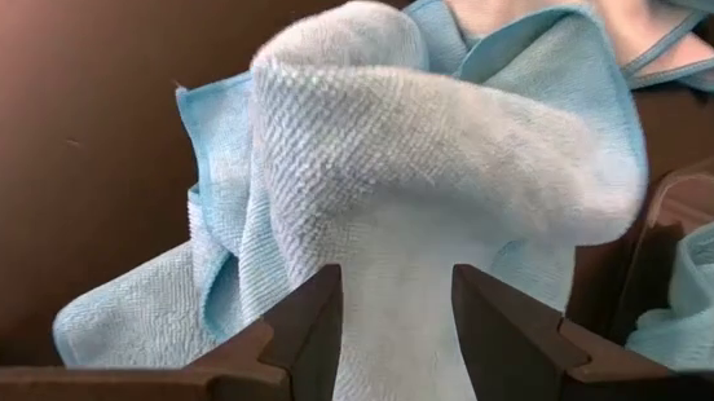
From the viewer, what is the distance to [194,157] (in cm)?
22.3

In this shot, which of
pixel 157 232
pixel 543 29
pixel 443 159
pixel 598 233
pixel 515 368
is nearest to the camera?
pixel 515 368

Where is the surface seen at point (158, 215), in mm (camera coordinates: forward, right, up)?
(219, -104, -8)

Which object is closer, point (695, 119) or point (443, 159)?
point (443, 159)

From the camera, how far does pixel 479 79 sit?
8.49 inches

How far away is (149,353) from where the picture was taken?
20.2 centimetres

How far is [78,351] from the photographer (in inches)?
7.84

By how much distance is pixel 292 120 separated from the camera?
0.385ft

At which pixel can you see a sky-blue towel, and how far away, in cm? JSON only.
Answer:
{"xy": [435, 166], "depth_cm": 12.9}

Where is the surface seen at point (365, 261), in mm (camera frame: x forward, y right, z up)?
(136, 3, -20)

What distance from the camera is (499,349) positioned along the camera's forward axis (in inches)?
3.02

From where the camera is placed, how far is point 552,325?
71mm

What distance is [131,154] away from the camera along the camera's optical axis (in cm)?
22.2

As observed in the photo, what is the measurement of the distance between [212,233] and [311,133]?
9.2 cm

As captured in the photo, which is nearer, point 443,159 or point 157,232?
point 443,159

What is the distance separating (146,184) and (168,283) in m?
0.055

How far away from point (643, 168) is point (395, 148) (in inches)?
4.69

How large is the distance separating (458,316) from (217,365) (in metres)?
0.060
